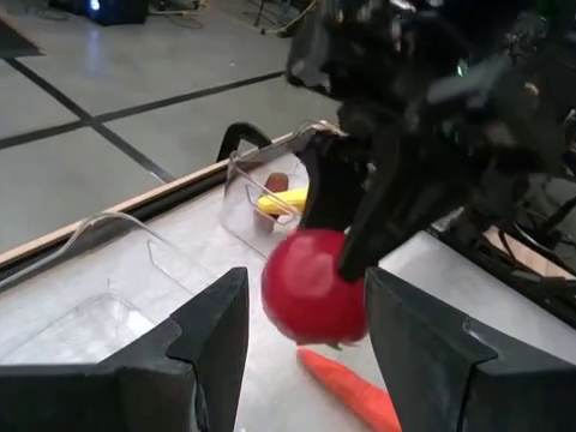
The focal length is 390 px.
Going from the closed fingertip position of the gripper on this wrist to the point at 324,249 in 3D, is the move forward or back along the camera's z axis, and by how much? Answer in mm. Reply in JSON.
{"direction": "forward", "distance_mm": 97}

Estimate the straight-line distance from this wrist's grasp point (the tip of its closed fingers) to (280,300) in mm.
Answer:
94

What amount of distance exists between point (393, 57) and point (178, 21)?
428.7 centimetres

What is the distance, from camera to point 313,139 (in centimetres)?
29.0

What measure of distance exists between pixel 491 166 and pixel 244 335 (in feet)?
0.50

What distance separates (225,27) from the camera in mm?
4262

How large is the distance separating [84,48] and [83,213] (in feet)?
5.82

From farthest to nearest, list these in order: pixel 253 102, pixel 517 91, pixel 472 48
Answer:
pixel 253 102, pixel 472 48, pixel 517 91

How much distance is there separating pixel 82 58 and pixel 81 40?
341mm

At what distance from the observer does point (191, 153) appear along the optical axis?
2.23 m

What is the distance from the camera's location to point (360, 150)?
265 mm

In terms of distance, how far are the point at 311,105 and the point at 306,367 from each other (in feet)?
10.46

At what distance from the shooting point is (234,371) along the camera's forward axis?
83 millimetres

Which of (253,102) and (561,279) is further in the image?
(253,102)

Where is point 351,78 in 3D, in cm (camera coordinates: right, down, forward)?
(3.6, -7.8, 22.4)

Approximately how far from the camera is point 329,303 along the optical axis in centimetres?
19.5

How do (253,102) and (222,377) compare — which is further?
(253,102)

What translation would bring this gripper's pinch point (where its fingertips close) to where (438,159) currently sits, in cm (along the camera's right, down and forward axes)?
(6.6, -4.7, 7.9)

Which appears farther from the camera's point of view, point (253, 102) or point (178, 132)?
point (253, 102)

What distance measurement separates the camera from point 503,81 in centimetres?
15.6

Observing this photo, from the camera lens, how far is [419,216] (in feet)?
0.67

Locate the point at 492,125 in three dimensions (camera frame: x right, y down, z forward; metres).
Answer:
(0.084, -0.037, 0.163)

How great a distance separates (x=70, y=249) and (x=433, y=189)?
0.40 meters

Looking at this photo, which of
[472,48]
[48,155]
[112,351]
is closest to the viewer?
[472,48]

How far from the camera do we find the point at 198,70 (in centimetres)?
315.9

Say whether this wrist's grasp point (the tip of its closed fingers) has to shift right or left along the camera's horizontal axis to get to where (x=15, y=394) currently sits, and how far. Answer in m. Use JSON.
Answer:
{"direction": "left", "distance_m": 0.031}

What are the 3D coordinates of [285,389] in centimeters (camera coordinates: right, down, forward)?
(-0.4, 18.4, 40.9)
